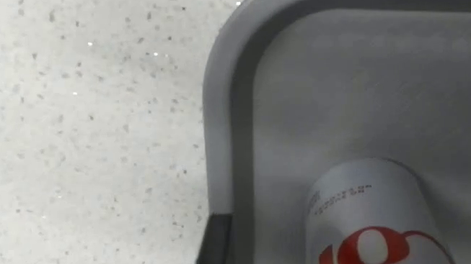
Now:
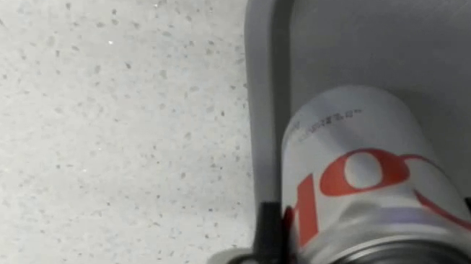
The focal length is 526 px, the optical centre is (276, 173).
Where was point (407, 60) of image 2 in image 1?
[376, 132]
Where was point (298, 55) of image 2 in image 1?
[262, 120]
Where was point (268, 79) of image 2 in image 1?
[227, 142]
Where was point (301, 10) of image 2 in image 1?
[265, 75]
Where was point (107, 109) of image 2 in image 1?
[68, 158]
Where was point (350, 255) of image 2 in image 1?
moved
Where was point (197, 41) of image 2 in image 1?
[161, 98]
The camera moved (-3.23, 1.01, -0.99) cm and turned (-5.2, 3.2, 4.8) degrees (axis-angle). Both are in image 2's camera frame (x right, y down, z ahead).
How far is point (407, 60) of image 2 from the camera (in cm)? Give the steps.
Same point in image 1: (376, 132)
Lens distortion: small
With the camera's turn undone = (376, 132) rotated by (5.2, -3.2, -4.8) degrees = (341, 77)
Shift in x = 341 - 407 = -66 px
Pixels from centre = 341 - 276 = 65 px
Depth = (focal length * move right - pixels from centre * move ahead) / shift = (526 * (-3.23) - 65 * (-0.99)) / (-66) = (-1698.98 - (-64.35)) / (-66) = -1634.63 / (-66) = 24.8 cm
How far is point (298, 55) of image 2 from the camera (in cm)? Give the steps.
Same point in image 1: (262, 120)
Lens distortion: small
With the camera's turn undone = (262, 120) rotated by (5.2, -3.2, -4.8) degrees = (226, 74)
Shift in x = 226 - 298 = -72 px
Pixels from centre = 226 - 276 = -50 px
Depth = (focal length * move right - pixels from centre * move ahead) / shift = (526 * (-3.23) - (-50) * (-0.99)) / (-72) = (-1698.98 - 49.5) / (-72) = -1748.48 / (-72) = 24.3 cm
